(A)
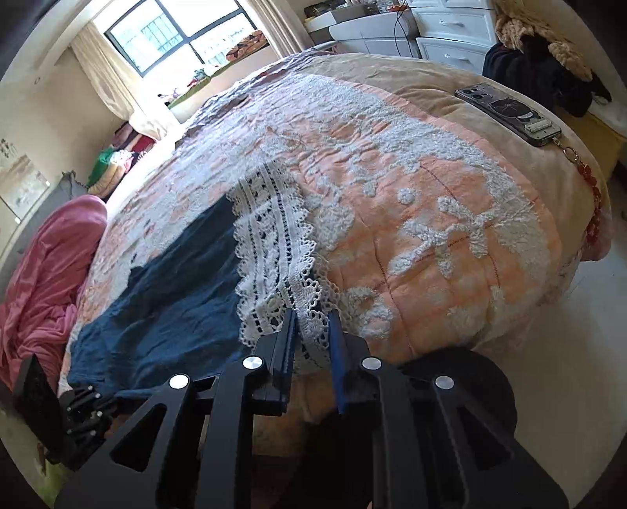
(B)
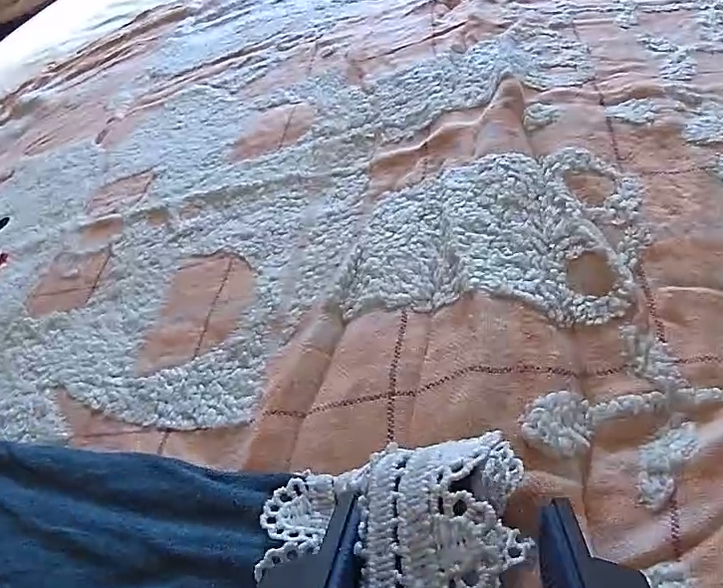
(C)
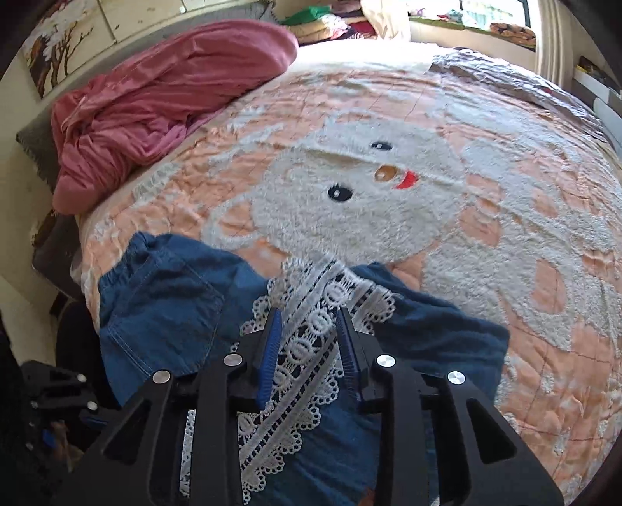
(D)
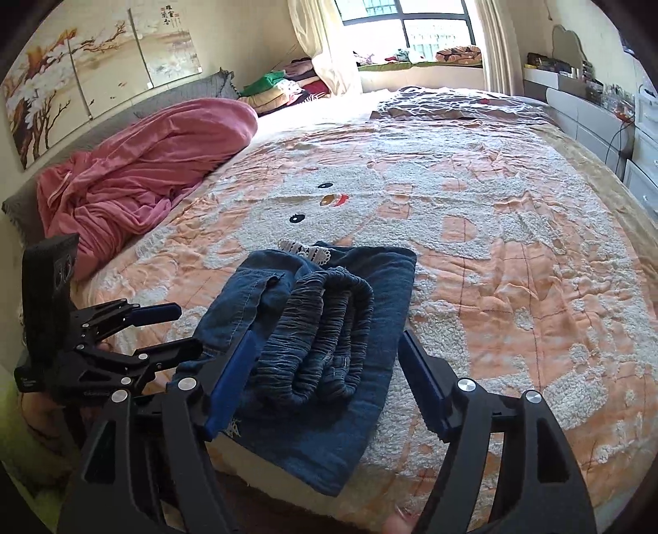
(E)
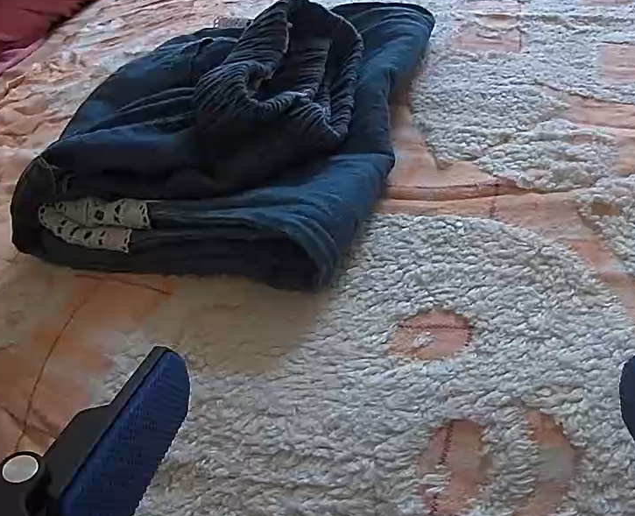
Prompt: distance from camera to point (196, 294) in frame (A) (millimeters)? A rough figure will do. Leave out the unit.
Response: 205

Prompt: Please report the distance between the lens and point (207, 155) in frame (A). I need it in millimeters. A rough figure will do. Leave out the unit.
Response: 503

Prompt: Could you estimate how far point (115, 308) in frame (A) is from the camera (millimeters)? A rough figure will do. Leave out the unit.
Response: 258

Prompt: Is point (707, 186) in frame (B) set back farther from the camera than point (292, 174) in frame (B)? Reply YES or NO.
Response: NO

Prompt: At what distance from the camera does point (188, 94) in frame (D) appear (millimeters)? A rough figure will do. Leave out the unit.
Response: 1466

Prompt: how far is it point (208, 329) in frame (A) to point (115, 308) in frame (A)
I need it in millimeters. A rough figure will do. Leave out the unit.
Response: 223

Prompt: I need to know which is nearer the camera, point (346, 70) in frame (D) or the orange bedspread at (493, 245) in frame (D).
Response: orange bedspread at (493, 245) in frame (D)

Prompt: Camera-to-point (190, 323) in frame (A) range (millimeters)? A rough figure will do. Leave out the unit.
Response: 187

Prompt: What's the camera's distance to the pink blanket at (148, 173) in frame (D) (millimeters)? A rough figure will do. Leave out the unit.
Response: 652

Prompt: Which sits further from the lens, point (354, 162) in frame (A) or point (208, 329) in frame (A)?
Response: point (354, 162) in frame (A)

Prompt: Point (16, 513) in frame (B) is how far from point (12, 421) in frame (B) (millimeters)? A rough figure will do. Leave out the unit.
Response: 68

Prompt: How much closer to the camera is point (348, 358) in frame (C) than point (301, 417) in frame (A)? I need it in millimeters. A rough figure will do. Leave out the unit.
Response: 56

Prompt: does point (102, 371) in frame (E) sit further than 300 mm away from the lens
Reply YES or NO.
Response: NO

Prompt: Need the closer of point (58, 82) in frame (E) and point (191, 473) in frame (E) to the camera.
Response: point (191, 473) in frame (E)

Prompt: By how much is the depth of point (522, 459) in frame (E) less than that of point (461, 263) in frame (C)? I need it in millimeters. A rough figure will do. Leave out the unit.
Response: 46

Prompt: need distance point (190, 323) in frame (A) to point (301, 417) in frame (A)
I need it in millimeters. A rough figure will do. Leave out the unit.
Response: 123

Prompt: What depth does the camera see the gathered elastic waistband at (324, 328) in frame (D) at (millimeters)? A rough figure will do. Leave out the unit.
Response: 173

